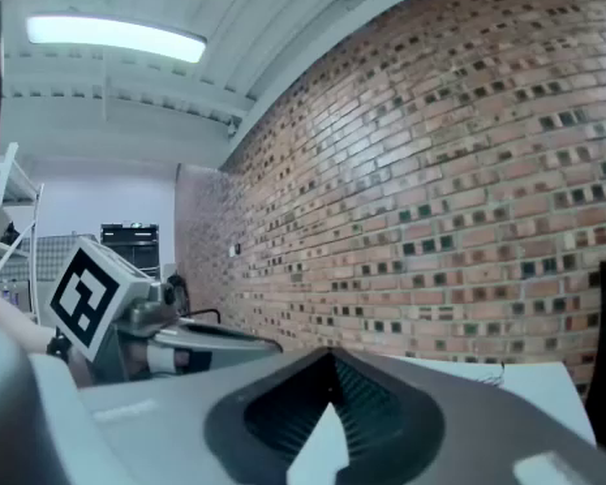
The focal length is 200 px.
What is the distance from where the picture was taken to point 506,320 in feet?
1.231

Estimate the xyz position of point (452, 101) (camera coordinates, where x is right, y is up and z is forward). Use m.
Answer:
(0.509, 0.520, 0.499)

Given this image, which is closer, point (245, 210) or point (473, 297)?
point (473, 297)

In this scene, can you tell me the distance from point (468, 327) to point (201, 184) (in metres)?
3.742

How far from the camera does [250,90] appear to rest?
5.724 feet

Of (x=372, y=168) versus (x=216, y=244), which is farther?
(x=216, y=244)

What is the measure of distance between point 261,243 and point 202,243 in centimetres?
194.3

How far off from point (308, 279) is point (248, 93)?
6.487 feet

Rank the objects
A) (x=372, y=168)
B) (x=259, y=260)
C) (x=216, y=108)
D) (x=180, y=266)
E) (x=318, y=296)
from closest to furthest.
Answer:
1. (x=372, y=168)
2. (x=318, y=296)
3. (x=259, y=260)
4. (x=216, y=108)
5. (x=180, y=266)

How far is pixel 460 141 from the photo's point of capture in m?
0.495

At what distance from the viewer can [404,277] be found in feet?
2.134

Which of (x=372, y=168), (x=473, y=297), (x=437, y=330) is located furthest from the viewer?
(x=372, y=168)

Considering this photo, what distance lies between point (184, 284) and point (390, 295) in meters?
5.009

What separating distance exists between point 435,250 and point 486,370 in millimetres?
427

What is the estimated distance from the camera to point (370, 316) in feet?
2.469

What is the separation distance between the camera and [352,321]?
0.824 m

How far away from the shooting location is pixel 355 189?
0.830 metres

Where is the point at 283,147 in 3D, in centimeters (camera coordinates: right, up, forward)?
(-14.0, 63.5, 127.6)

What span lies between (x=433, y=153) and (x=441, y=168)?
67 mm

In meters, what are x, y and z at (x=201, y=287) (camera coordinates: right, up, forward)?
(-1.704, -0.723, 3.099)

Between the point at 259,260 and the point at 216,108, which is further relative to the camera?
the point at 216,108

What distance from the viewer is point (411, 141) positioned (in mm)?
633

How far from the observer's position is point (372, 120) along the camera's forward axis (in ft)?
2.502
